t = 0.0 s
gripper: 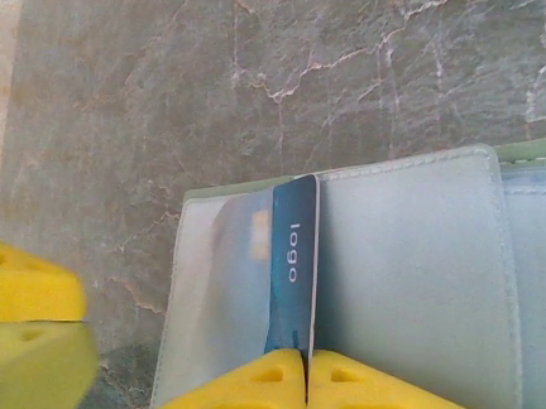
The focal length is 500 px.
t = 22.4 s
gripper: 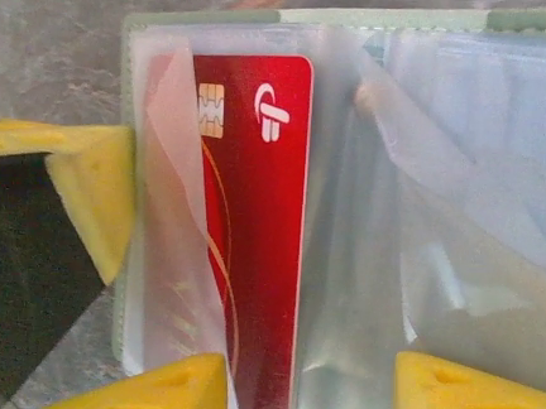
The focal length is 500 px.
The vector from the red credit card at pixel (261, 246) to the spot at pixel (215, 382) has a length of 30 millimeters.
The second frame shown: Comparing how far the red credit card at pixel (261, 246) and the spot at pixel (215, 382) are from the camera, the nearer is the spot at pixel (215, 382).
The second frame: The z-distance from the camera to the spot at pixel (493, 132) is 79 millimeters.
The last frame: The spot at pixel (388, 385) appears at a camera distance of 100 millimeters.
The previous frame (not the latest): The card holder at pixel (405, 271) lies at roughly 89 millimeters from the camera.
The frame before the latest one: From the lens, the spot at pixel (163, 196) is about 192 millimeters away.
